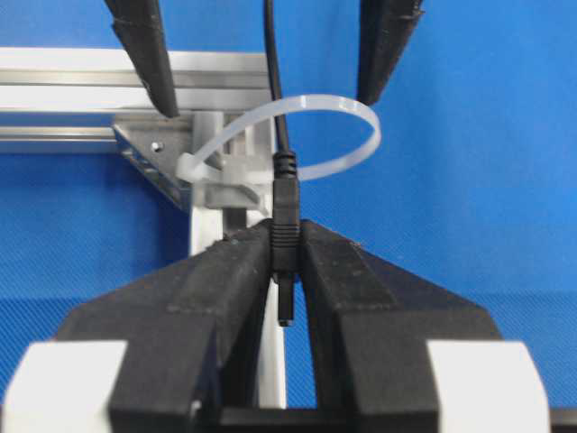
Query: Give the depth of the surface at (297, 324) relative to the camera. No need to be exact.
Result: 20 cm
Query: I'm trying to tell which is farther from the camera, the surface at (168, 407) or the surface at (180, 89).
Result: The surface at (180, 89)
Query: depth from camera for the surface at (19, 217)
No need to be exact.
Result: 21 cm
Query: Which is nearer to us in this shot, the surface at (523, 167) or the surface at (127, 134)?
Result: The surface at (127, 134)
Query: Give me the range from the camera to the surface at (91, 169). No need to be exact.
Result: 23 cm
